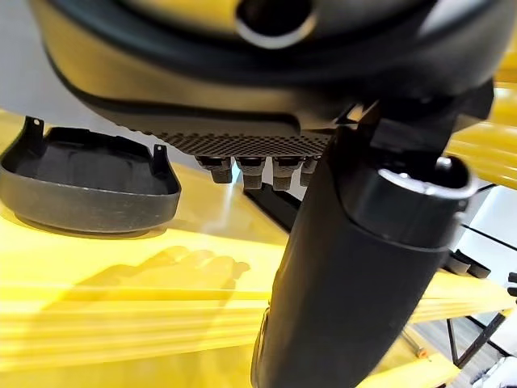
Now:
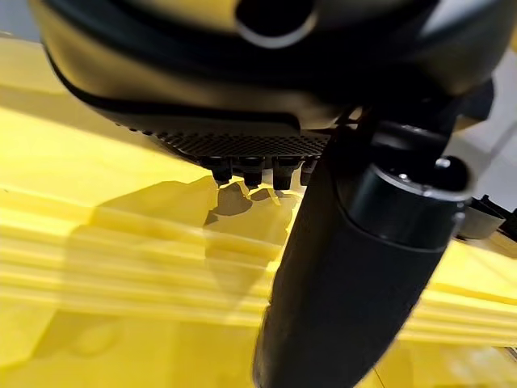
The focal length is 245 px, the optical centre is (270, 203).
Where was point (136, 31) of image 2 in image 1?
on the gripper
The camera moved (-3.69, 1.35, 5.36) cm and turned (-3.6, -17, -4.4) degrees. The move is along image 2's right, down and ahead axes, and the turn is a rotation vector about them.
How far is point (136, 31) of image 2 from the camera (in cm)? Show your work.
Same point in image 1: it moves with the camera, so can't triangulate
Depth by eye ~ 4.4 cm
